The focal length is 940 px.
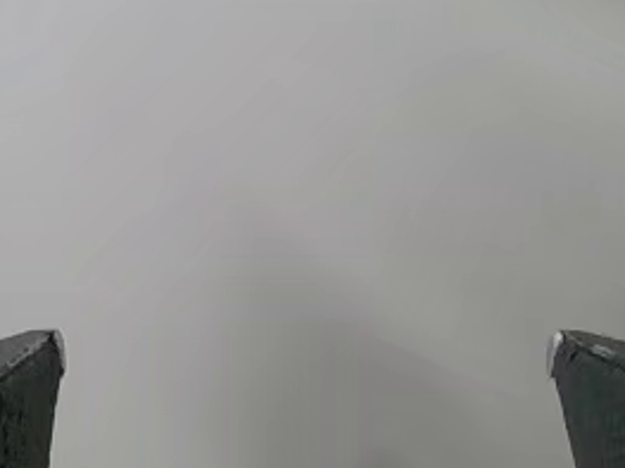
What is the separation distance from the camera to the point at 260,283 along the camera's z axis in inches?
6.17

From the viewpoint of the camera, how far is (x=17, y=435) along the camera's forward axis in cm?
8.2

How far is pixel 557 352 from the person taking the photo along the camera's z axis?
0.108 m

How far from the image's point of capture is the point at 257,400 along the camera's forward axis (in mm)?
142
